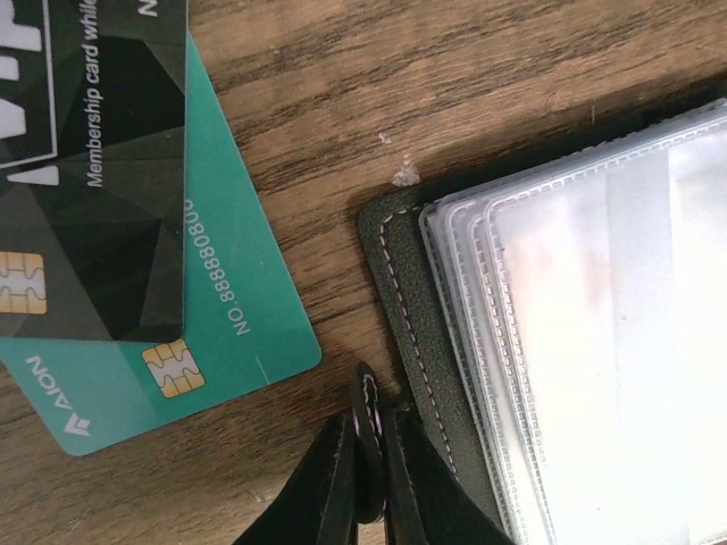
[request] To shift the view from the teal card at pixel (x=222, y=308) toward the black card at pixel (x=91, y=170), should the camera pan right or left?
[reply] Left
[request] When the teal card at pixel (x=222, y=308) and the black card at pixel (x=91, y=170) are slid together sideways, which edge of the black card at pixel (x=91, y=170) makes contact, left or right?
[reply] Right
